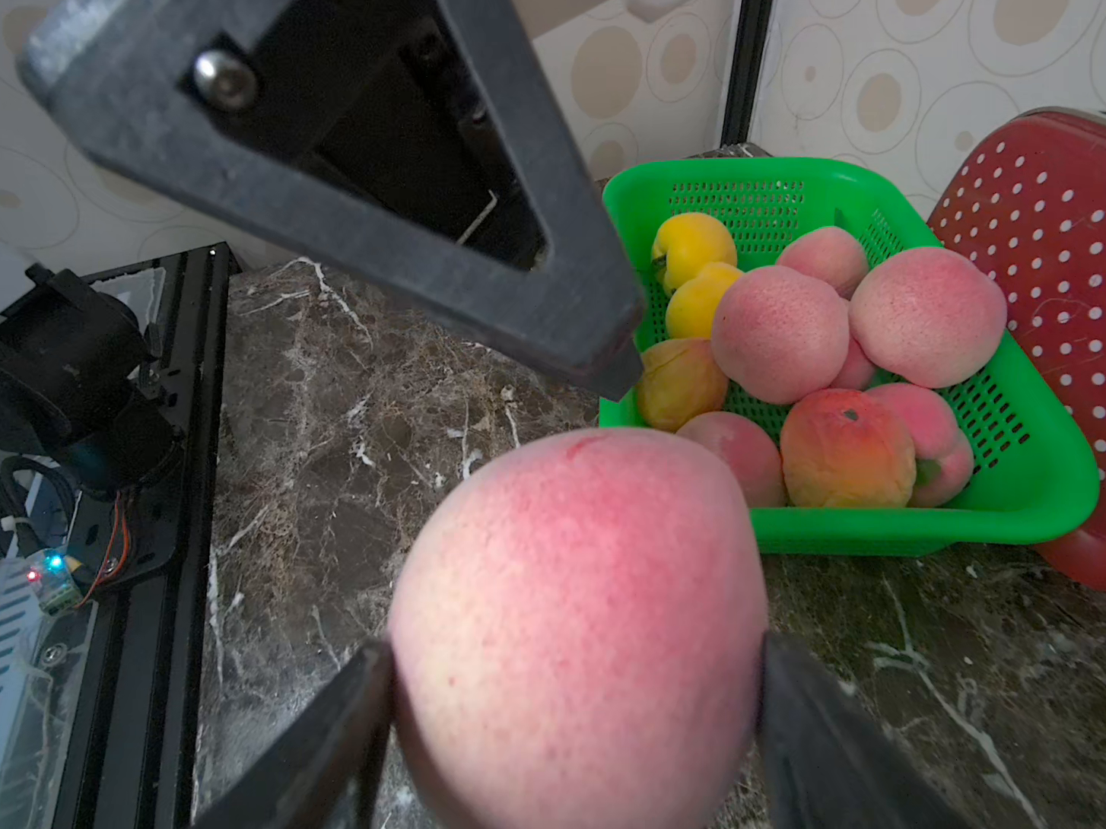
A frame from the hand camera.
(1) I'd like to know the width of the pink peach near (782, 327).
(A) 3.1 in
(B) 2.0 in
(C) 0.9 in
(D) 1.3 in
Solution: (A)
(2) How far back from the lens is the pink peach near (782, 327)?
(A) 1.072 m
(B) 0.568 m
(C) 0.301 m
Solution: (C)
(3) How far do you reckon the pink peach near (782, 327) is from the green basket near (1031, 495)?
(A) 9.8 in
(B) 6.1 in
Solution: (B)
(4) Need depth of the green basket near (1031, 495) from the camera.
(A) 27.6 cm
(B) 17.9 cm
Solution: (A)
